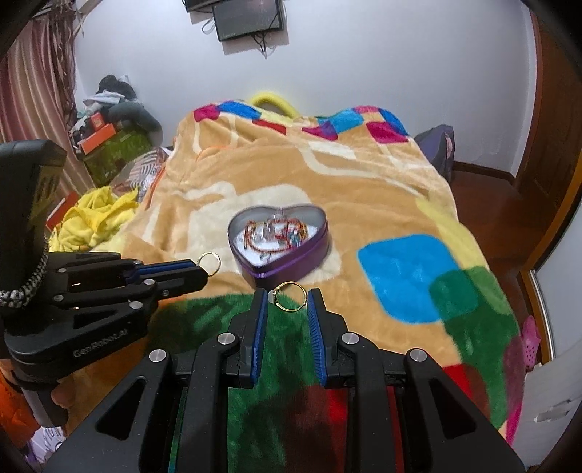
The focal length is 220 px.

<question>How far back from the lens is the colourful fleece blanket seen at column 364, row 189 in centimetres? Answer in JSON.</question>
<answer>{"value_cm": 28.3}</answer>
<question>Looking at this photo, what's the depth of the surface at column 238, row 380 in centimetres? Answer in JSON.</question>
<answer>{"value_cm": 6.3}</answer>
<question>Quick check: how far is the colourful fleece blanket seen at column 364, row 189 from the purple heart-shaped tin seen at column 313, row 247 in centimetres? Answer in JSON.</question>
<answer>{"value_cm": 14.1}</answer>
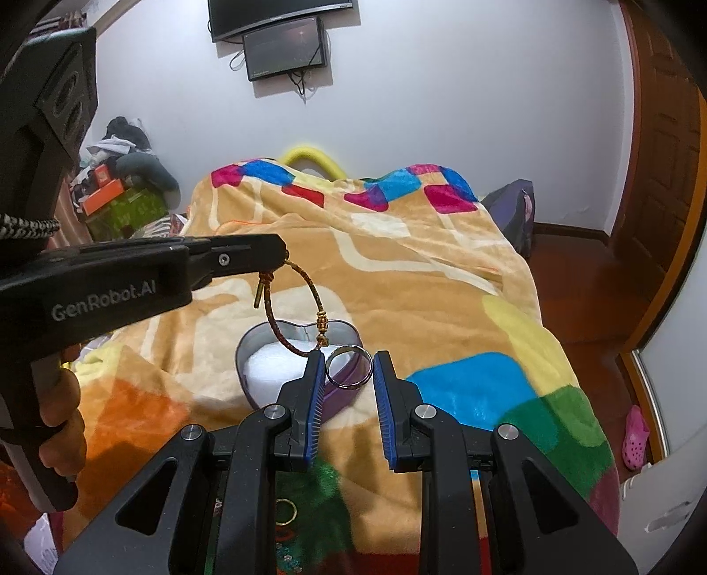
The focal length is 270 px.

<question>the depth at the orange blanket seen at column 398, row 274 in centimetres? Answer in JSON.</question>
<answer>{"value_cm": 29.6}</answer>
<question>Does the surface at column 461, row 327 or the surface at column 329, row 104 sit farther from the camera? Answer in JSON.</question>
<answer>{"value": "surface at column 329, row 104"}</answer>
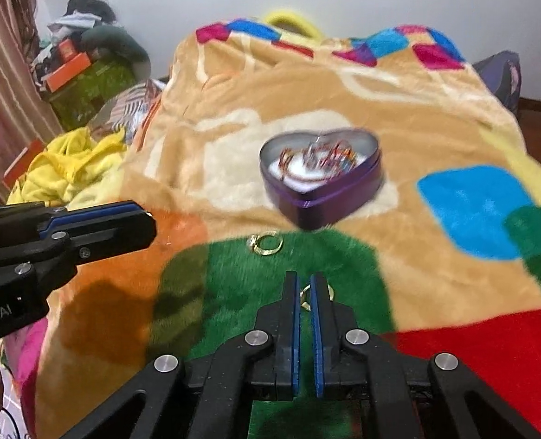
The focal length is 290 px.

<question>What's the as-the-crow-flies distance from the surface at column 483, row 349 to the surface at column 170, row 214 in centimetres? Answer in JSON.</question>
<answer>{"value_cm": 25.3}</answer>
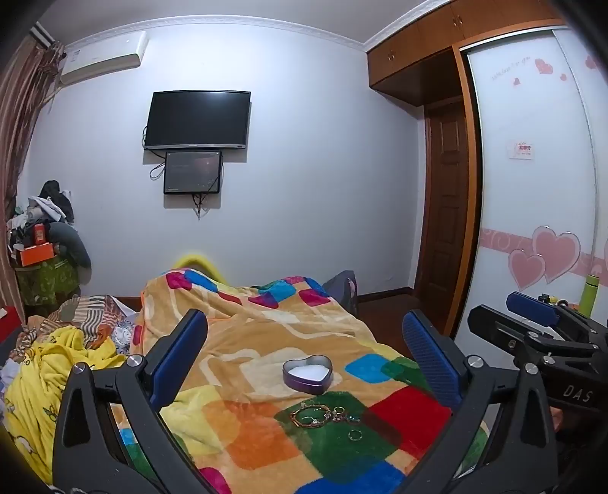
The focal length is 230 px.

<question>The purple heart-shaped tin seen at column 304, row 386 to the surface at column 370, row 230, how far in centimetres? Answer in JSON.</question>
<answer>{"value_cm": 179.1}</answer>
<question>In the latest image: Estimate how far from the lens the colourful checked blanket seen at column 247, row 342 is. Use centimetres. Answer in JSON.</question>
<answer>{"value_cm": 51.2}</answer>
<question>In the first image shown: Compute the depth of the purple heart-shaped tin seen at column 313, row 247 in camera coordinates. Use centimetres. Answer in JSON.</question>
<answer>{"value_cm": 19.6}</answer>
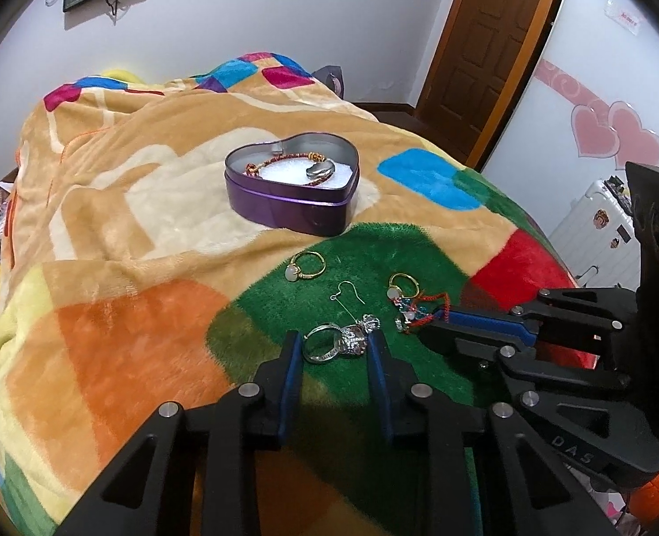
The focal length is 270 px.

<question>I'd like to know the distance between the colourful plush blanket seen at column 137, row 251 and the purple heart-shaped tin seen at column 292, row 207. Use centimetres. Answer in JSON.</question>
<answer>{"value_cm": 11.0}</answer>
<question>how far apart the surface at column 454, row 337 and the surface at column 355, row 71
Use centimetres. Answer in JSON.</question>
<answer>{"value_cm": 188.8}</answer>
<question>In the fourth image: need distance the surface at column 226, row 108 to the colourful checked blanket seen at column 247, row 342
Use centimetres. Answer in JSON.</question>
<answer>{"value_cm": 149.2}</answer>
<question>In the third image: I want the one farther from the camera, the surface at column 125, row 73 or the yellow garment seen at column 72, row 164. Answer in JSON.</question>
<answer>{"value": "surface at column 125, row 73"}</answer>
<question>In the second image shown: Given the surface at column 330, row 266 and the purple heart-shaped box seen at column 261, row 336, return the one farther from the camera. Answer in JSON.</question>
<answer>{"value": "surface at column 330, row 266"}</answer>
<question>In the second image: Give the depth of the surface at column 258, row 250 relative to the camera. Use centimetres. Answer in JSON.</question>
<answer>{"value_cm": 12.3}</answer>
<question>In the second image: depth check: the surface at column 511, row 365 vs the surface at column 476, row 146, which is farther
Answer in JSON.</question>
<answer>{"value": "surface at column 476, row 146"}</answer>
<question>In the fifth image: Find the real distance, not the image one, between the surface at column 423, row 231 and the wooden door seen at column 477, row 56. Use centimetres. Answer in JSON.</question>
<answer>{"value_cm": 194.1}</answer>
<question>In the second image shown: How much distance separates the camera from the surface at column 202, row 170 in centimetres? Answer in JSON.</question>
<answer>{"value_cm": 139.6}</answer>
